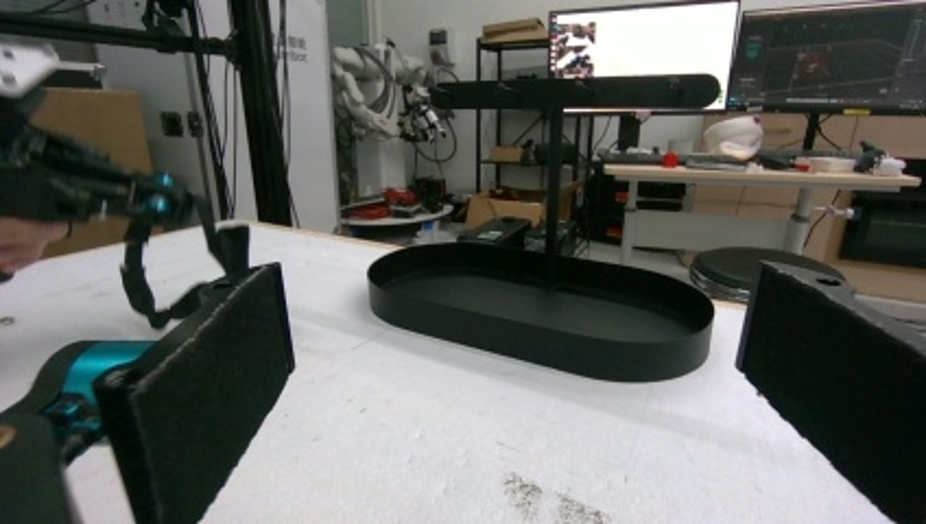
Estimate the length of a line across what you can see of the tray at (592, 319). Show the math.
Physical size ~ 28.9 cm
Edge pixels: (370, 282), (708, 338)
Size in pixels = sqrt((708 - 370)**2 + (338 - 282)**2) = 343 px
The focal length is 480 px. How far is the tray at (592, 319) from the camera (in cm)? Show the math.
Distance = focal length * physical size / size in pixels = 480 * 28.9 / 343 = 40.4 cm
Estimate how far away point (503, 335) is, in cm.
34.1
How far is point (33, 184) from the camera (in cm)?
27.5
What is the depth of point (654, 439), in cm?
25.7
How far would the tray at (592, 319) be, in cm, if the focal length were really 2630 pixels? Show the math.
Distance = focal length * physical size / size in pixels = 2630 * 28.9 / 343 = 221.6 cm
